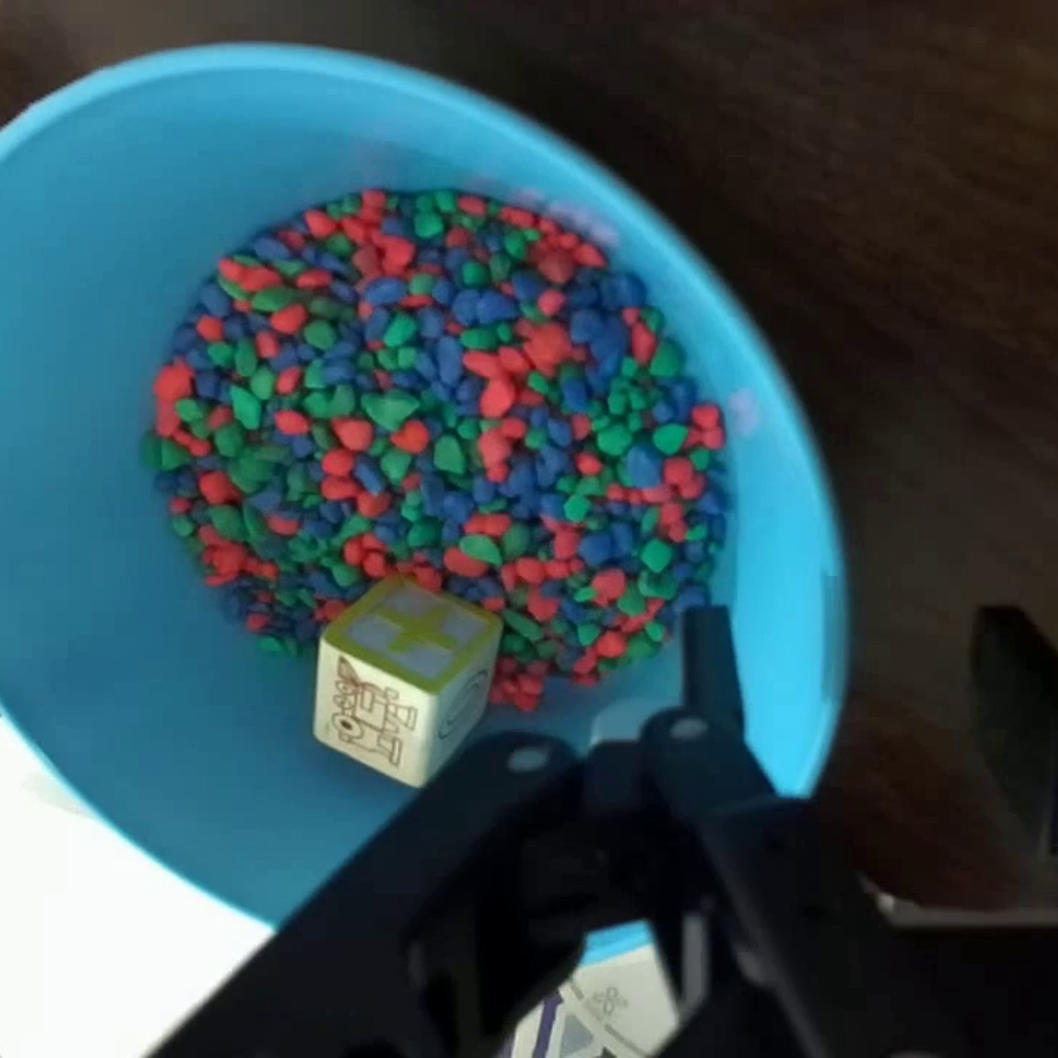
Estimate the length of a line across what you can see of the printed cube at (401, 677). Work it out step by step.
Physical span: about 4.1 cm
Edges: (364, 765), (437, 593)
Span in the image = sqrt((437 - 364)^2 + (765 - 593)^2) = 187 px
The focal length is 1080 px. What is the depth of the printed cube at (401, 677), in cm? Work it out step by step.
Distance from the camera = focal length * physical span / span in the image = 1080 * 4.1 / 187 = 23.7 cm
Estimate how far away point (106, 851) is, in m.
0.321
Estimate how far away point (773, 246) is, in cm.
21.0
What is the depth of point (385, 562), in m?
0.240
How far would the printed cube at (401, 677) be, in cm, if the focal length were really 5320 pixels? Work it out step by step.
Distance from the camera = focal length * physical span / span in the image = 5320 * 4.1 / 187 = 116.6 cm
